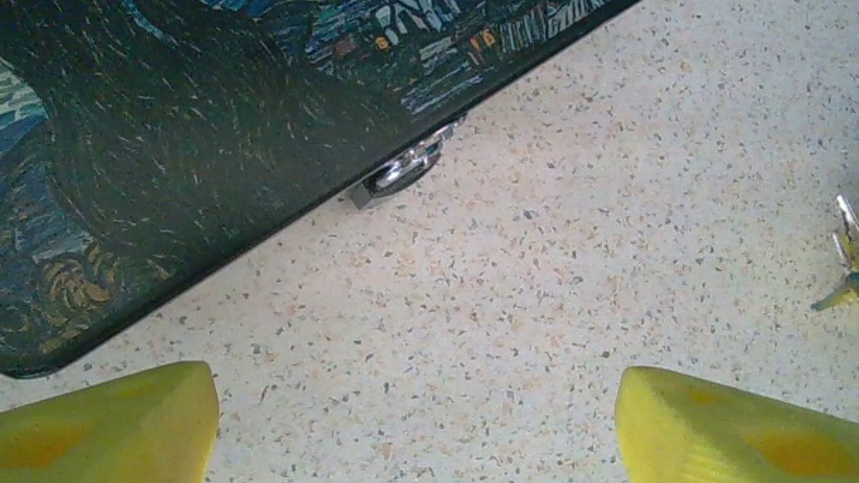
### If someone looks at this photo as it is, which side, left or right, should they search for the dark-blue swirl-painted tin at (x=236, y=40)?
Left.

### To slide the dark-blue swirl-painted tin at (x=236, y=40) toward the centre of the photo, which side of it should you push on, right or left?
Left.

